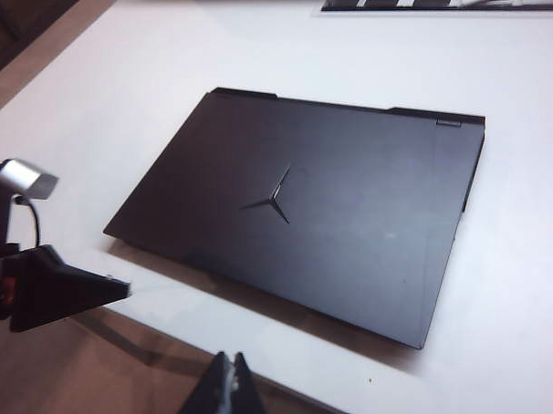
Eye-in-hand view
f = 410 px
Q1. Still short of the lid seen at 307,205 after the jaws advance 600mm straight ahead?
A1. nope

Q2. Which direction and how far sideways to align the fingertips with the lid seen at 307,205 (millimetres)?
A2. 46mm to the right

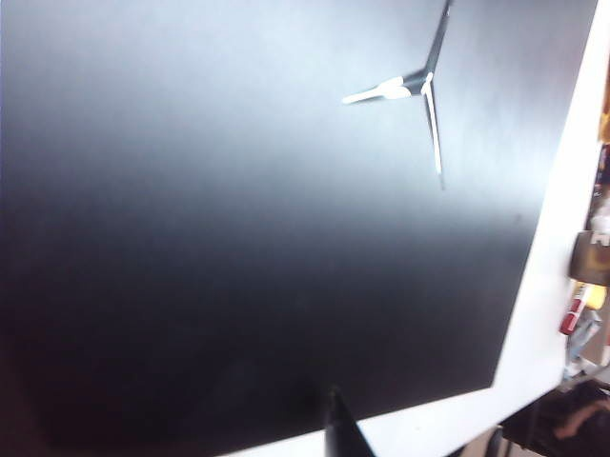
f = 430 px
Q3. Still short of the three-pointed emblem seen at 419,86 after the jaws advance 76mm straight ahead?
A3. nope

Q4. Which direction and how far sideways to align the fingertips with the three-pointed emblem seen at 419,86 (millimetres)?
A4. 38mm to the right

